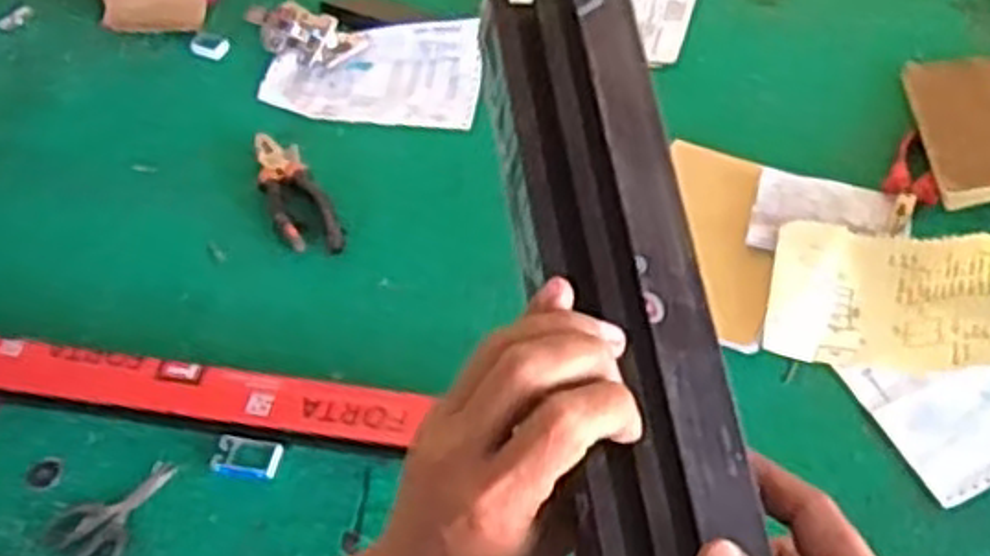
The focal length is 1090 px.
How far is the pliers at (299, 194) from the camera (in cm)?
108.4
